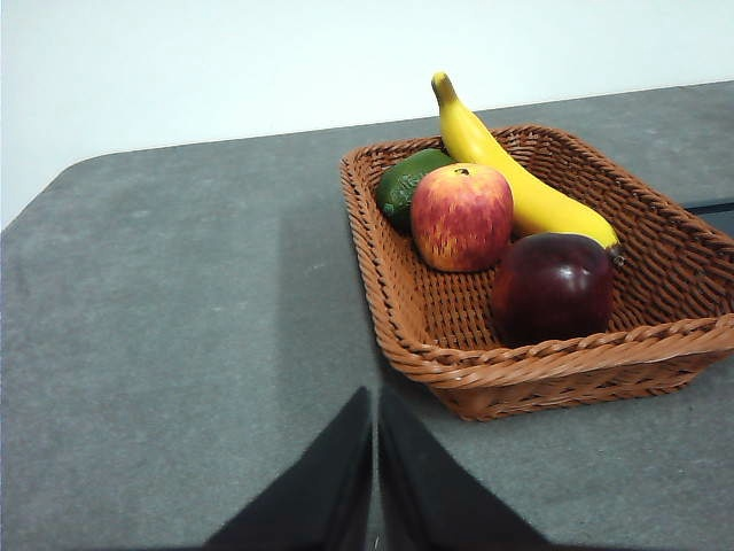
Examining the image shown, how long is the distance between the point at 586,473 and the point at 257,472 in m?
0.153

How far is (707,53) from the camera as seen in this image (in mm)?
743

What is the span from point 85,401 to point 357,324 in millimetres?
163

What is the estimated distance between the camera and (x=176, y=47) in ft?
2.047

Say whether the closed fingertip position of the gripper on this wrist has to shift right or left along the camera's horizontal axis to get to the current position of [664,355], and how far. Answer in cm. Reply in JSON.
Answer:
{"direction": "right", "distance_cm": 11.7}

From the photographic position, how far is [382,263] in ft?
0.919

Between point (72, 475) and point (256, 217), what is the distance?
28.1 centimetres

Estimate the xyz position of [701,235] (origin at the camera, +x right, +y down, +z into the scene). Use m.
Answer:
(0.178, -0.022, 0.287)

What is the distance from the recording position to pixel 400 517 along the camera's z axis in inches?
3.56

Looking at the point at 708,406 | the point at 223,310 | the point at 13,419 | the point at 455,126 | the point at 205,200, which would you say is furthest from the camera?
the point at 205,200

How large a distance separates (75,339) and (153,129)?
0.404 m

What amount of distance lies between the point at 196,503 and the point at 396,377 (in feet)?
0.391

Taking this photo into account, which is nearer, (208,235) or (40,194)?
(208,235)

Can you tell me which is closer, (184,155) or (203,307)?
(203,307)

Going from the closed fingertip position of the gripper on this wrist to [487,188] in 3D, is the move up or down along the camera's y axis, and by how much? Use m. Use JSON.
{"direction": "up", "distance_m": 0.085}

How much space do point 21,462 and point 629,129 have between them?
2.144ft

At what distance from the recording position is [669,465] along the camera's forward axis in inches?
9.36

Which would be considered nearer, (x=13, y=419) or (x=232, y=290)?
(x=13, y=419)

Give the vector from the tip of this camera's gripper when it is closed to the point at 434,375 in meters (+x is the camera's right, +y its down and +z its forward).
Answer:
(0.023, 0.011, 0.090)

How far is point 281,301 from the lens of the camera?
0.369m

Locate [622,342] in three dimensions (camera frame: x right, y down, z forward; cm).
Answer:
(10.2, 2.8, 21.8)

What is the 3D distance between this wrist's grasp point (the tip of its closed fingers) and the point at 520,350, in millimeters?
109

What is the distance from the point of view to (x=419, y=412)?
0.273m

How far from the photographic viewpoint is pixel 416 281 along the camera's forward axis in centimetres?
35.7

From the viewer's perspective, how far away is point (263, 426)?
0.273 metres

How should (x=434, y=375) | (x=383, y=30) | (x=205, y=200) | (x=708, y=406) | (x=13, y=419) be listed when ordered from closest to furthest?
1. (x=434, y=375)
2. (x=708, y=406)
3. (x=13, y=419)
4. (x=205, y=200)
5. (x=383, y=30)

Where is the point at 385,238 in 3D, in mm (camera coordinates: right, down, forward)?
(7, -26, 350)
